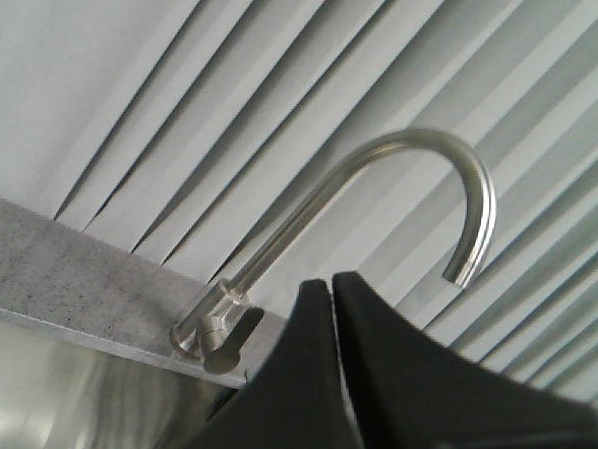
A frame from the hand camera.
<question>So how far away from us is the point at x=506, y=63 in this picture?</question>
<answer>Depth: 25.7 inches.</answer>
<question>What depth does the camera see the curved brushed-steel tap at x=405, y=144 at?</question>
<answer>Its depth is about 17.9 inches.</answer>
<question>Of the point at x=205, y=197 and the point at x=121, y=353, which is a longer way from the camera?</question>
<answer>The point at x=205, y=197, I'd say.</answer>
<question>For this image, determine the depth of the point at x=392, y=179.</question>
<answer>It's roughly 27.2 inches from the lens.</answer>
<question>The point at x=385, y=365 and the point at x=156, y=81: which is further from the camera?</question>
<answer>Probably the point at x=156, y=81.</answer>
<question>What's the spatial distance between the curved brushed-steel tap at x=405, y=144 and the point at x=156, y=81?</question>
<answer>The distance is about 11.0 inches.</answer>
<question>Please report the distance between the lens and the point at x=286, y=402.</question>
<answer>Maybe 2.6 inches.</answer>
